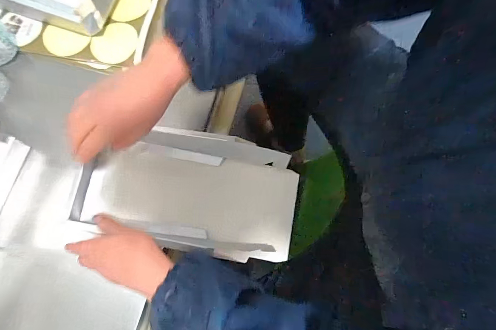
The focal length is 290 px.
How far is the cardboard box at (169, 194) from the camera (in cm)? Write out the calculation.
Opposite edges: (81, 170), (295, 211)
True size ~ 31.6 cm
Apparent size = sqrt((295 - 81)**2 + (211 - 170)**2) = 218 px
Distance = focal length * true size / apparent size = 290 * 31.6 / 218 = 42.0 cm
